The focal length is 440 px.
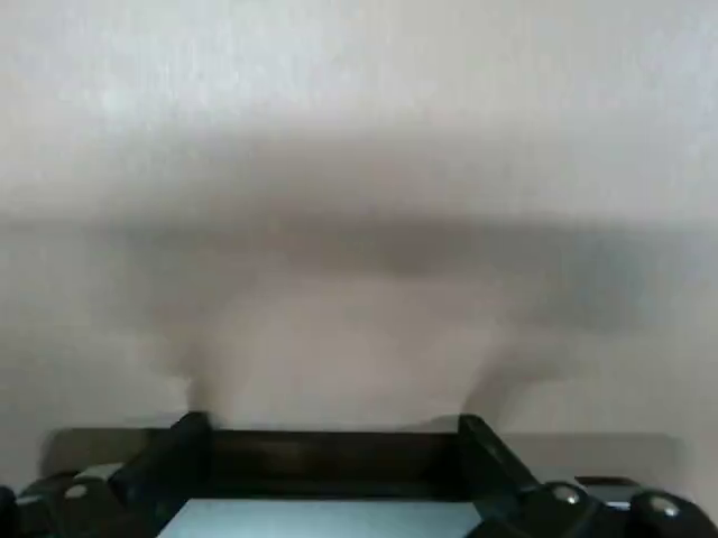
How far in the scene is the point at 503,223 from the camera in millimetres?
125

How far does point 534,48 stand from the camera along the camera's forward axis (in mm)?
115

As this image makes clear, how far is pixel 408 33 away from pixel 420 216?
4.9 cm

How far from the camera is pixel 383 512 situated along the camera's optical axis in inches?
5.42

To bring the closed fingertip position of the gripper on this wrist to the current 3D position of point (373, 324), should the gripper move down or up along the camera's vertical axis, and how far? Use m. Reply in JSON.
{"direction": "up", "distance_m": 0.036}

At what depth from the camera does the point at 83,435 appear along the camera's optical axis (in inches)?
5.59

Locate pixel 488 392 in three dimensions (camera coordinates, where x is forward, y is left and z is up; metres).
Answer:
(0.135, -0.040, -0.037)

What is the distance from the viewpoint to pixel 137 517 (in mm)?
77

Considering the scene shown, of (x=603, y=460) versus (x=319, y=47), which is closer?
(x=319, y=47)

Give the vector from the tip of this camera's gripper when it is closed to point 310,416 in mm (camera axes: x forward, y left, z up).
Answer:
(-16, 8, 5)

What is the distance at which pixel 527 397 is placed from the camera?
0.450 ft

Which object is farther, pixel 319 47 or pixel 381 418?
pixel 381 418

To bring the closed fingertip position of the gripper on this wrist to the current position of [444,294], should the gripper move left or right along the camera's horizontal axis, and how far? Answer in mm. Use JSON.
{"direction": "right", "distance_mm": 33}

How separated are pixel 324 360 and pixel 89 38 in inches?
4.37

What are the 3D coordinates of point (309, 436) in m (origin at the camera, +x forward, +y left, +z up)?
(0.140, 0.017, -0.052)

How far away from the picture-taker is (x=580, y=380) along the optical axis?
0.444 feet

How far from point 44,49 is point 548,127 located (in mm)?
139

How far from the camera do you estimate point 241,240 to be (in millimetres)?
124

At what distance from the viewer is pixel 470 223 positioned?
123 mm

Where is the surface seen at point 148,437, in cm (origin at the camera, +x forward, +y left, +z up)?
(14.1, 6.9, -5.3)

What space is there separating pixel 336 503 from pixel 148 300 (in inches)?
3.37

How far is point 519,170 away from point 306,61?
66 millimetres

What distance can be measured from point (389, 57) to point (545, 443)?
127mm

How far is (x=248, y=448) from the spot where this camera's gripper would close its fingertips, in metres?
0.033
